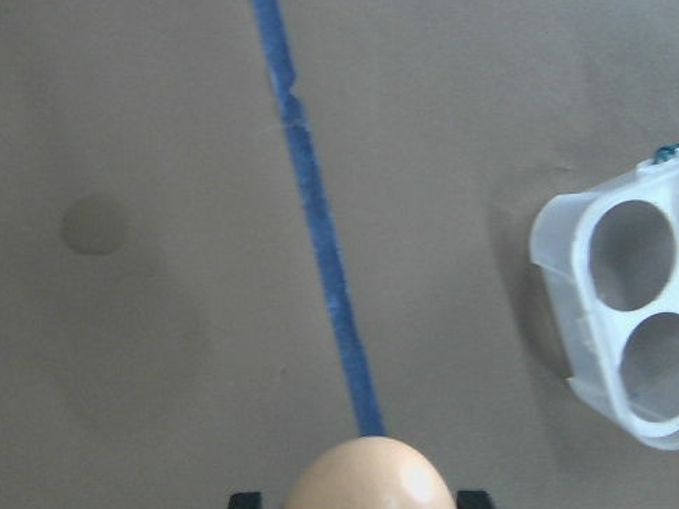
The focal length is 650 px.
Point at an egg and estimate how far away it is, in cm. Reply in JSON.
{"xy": [367, 477], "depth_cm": 15.4}
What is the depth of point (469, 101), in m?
0.274
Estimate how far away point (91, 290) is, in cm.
23.1
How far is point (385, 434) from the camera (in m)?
0.263
